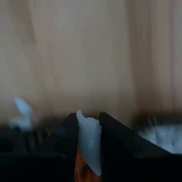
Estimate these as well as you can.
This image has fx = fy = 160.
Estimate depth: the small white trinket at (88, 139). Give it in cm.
9.6 cm from the camera.
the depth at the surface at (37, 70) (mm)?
204 mm.
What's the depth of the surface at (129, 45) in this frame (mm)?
Close to 203 mm.
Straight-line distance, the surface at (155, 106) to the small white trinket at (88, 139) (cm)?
15.9 cm
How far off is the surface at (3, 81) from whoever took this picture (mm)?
I'd estimate 205 mm.
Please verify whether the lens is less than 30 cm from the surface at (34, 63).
yep
